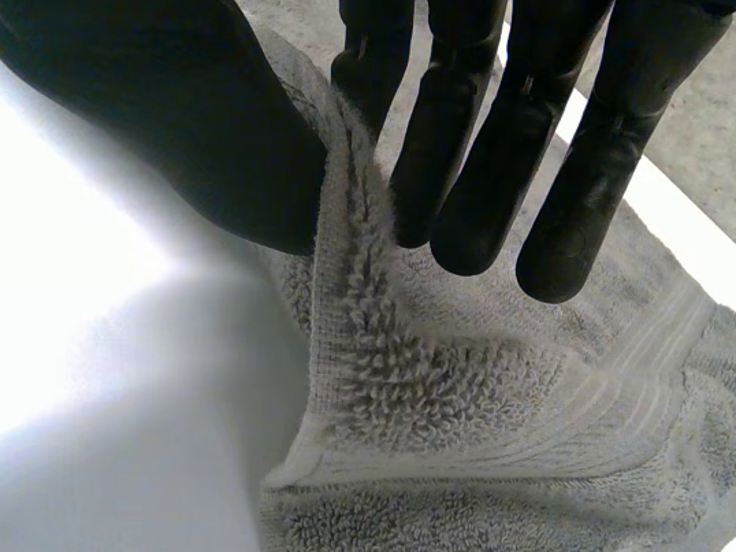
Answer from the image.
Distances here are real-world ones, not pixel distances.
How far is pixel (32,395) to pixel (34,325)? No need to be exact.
2 centimeters
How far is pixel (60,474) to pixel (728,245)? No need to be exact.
62 centimeters
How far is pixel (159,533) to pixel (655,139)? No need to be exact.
64 centimeters
